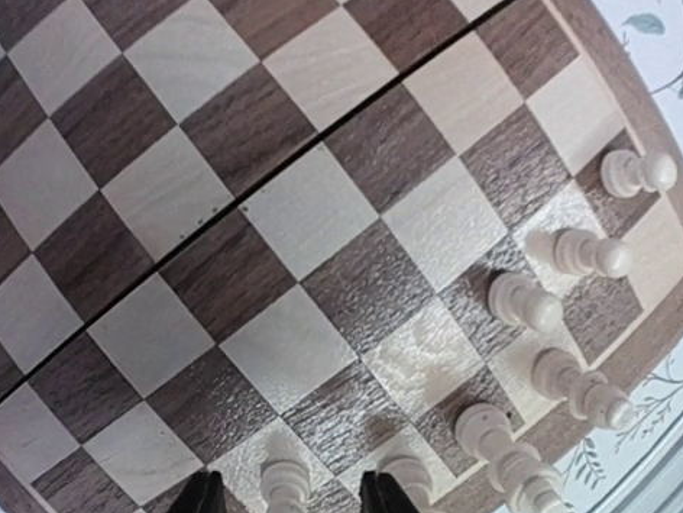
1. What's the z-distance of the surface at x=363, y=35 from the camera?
I'd say 13.8 cm.
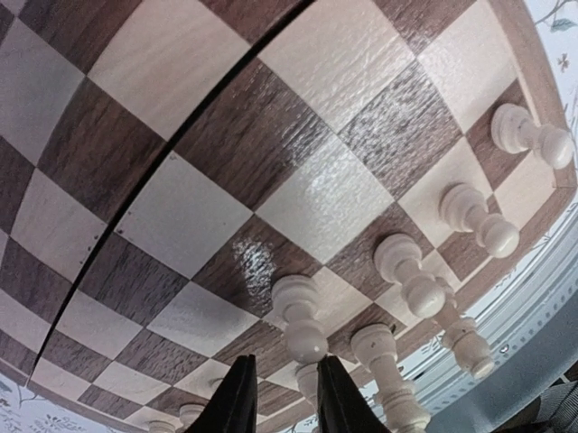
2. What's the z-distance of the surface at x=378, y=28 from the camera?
I'd say 6.5 cm.
